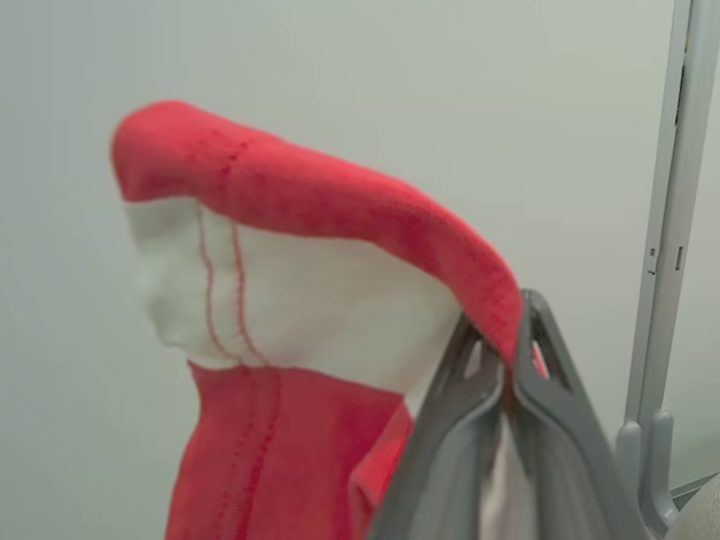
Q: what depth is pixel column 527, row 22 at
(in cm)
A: 53.6 cm
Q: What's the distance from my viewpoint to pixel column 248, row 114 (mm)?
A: 486 mm
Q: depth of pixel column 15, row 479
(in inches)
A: 20.3 in
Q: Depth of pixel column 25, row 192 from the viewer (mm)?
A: 458 mm
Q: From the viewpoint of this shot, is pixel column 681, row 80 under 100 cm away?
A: yep
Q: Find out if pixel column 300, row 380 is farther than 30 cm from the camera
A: nope
